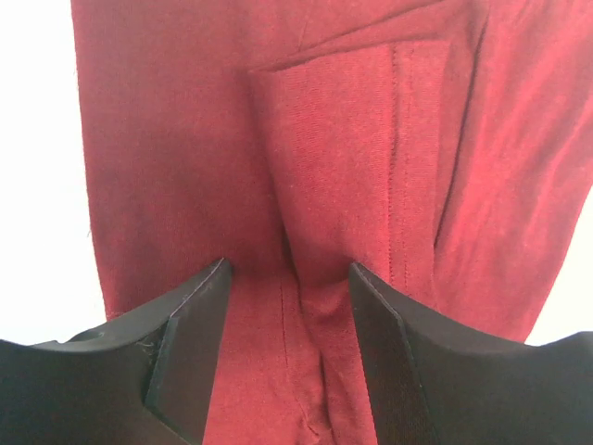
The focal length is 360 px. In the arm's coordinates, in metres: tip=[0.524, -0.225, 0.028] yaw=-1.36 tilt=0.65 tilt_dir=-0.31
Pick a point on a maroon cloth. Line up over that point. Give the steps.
Maroon cloth: pixel (295, 139)
Where the gripper would land: (281, 264)
Gap right in the picture ≈ 0.001 m
Gap up in the picture ≈ 0.053 m
Picture right, in the arm's axes = (cos(yaw), sin(yaw)) = (cos(-1.36), sin(-1.36)) = (0.209, -0.978)
Picture up, in the arm's axes = (-sin(yaw), cos(yaw)) = (0.978, 0.209)
Move = gap right × picture right + gap up × picture up = 0.001 × (0.209, -0.978) + 0.053 × (0.978, 0.209) = (0.052, 0.010) m
Goal = tip + move = (0.524, -0.225) + (0.052, 0.010) = (0.576, -0.215) m
Length of the move = √(0.052² + 0.010²) = 0.053 m
Lined up before moving (within 0.02 m)? 0.053 ≥ 0.02, so no
